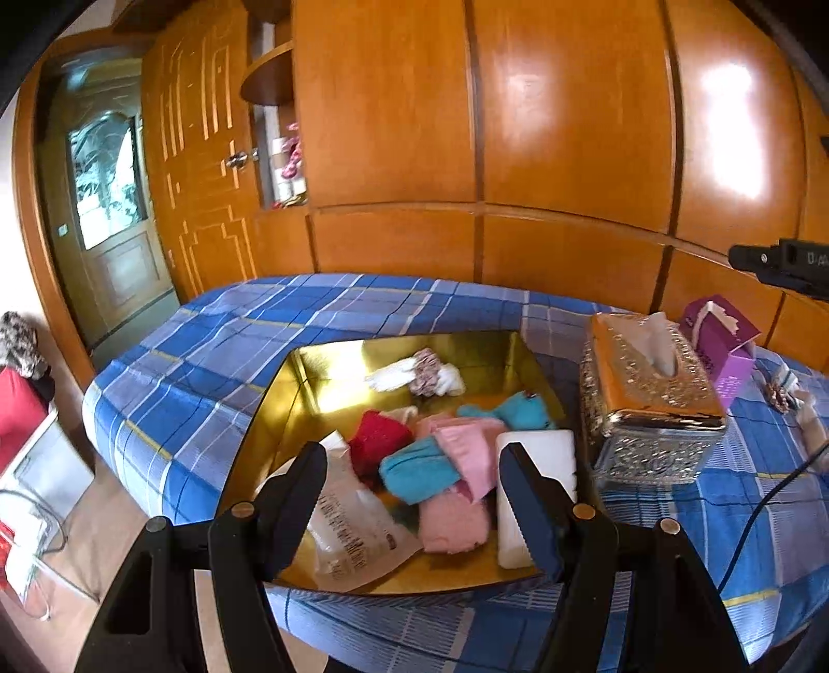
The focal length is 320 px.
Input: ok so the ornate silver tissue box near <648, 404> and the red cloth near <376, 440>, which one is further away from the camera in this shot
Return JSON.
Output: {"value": "red cloth"}
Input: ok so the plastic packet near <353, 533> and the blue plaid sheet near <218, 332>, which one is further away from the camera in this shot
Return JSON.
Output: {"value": "blue plaid sheet"}
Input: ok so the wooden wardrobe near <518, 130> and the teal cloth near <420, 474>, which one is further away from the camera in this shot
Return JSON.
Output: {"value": "wooden wardrobe"}
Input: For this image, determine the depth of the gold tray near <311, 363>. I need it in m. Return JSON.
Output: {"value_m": 0.378}
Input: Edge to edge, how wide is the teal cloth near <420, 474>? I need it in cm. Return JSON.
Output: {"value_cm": 4.8}
